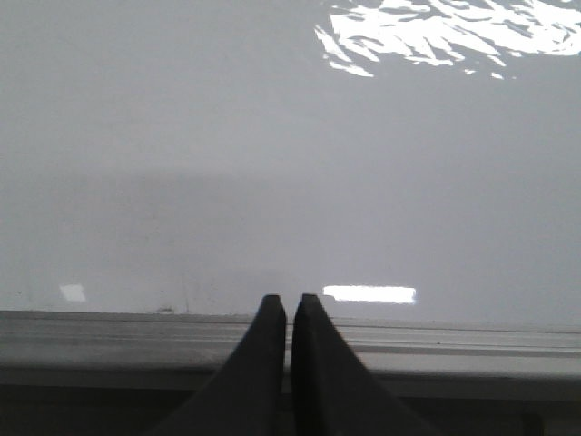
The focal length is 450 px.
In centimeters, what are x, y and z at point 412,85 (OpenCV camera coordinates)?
(4.8, -4.5, 17.8)

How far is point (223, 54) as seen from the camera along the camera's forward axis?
18.3cm

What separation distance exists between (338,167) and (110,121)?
94mm

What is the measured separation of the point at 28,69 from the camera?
185 mm

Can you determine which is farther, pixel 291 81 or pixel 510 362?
pixel 291 81

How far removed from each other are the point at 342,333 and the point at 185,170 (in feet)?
0.29

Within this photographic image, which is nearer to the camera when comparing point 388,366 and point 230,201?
point 388,366

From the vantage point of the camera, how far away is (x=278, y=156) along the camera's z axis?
0.18 m

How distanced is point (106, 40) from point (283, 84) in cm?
7.5

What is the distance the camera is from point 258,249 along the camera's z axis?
0.573 feet

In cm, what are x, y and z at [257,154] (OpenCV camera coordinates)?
(-1.3, -1.8, 17.8)

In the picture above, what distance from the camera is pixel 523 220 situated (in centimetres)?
17.1

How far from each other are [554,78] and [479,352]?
109 millimetres

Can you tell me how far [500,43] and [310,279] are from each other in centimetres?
12.0

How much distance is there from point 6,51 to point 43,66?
0.02m

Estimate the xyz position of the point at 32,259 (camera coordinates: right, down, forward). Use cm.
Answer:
(-10.1, 2.3, 17.6)

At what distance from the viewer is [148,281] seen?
175 mm

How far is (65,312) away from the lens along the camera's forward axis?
0.552ft

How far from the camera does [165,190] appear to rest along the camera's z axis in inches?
7.01

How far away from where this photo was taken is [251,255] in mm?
175

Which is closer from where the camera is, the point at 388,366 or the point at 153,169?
the point at 388,366
